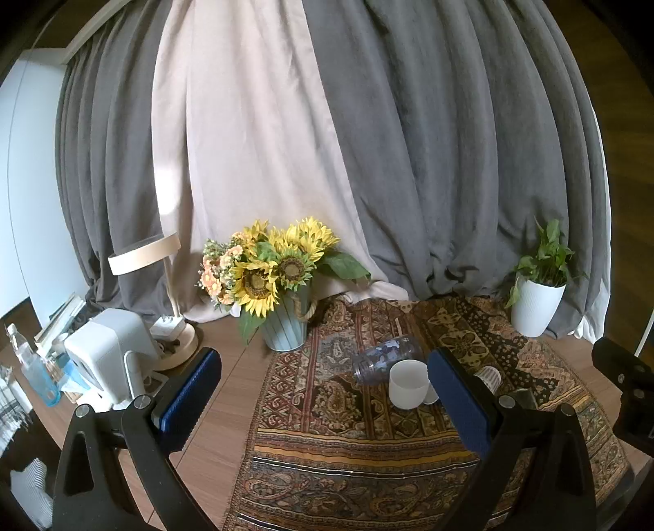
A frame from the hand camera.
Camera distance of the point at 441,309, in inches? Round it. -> 25 inches
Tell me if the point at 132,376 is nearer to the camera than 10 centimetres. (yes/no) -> No
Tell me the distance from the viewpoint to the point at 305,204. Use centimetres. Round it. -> 55 centimetres
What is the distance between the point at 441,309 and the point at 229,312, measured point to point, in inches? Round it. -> 24 inches
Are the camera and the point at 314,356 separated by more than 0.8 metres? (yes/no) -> No
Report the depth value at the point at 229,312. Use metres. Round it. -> 0.71 metres
